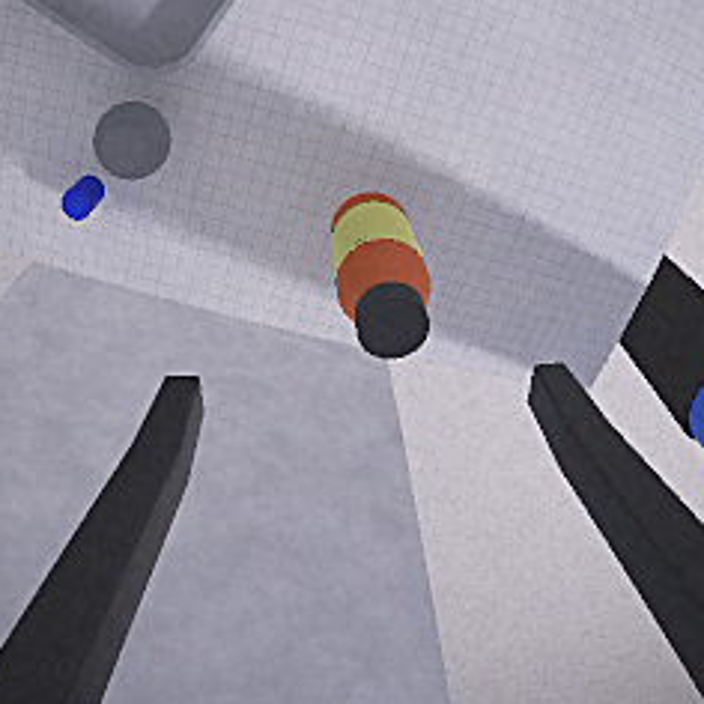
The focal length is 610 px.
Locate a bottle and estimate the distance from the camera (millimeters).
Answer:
(380, 275), 254 millimeters

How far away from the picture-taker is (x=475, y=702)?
2.376 m

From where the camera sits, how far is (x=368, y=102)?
29.3 cm

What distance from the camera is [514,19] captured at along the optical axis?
0.271m

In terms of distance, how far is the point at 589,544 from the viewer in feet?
5.690

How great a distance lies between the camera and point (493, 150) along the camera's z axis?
31.2 centimetres

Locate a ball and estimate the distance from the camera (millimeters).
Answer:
(132,141), 259 millimeters

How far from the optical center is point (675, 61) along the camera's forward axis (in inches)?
11.29

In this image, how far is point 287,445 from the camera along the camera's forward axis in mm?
727

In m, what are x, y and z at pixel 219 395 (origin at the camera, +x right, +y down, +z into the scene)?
(-0.164, 0.057, 0.759)

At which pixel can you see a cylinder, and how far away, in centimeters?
(82, 198), 28.8 centimeters

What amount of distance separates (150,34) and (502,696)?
2.800 metres

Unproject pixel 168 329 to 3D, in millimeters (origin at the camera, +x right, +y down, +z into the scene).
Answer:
(-254, -26, 831)

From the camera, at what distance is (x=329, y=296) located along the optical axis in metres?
0.356
